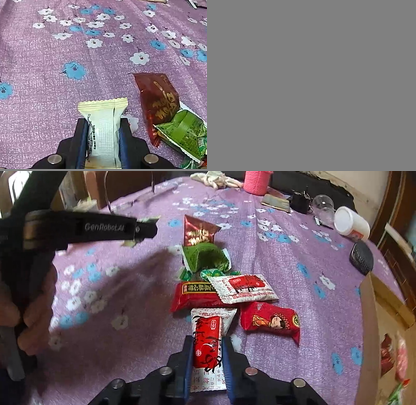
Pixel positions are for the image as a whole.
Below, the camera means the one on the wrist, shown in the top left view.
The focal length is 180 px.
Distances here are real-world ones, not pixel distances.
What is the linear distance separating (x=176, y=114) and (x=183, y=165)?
48 millimetres

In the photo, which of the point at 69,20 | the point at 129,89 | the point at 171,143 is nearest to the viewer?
the point at 171,143

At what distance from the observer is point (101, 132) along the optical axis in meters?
0.110

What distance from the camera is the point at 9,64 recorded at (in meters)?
0.201

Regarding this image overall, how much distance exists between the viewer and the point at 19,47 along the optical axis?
0.222 metres

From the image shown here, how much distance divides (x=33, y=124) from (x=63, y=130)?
30 millimetres

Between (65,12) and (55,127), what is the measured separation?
214 mm

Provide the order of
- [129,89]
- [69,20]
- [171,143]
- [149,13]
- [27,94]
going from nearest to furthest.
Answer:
[171,143]
[27,94]
[129,89]
[69,20]
[149,13]

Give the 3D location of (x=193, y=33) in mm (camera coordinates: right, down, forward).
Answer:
(167, -91, 297)

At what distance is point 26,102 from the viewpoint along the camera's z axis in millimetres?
174

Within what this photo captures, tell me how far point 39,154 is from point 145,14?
0.943 ft

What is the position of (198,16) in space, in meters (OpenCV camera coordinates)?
(0.224, -0.156, 0.362)

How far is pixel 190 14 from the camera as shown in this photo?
1.180 feet

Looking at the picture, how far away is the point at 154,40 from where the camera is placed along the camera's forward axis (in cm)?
26.1

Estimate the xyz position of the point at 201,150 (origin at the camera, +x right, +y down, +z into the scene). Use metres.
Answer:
(0.087, 0.060, 0.138)

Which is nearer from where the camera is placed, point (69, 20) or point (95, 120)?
point (95, 120)

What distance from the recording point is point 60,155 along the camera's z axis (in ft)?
0.262

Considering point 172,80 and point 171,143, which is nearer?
point 171,143

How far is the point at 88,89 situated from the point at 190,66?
0.151 meters

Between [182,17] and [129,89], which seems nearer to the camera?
[129,89]

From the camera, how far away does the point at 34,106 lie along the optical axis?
0.173 meters

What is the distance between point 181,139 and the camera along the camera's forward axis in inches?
5.47

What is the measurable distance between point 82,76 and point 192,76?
0.145 metres
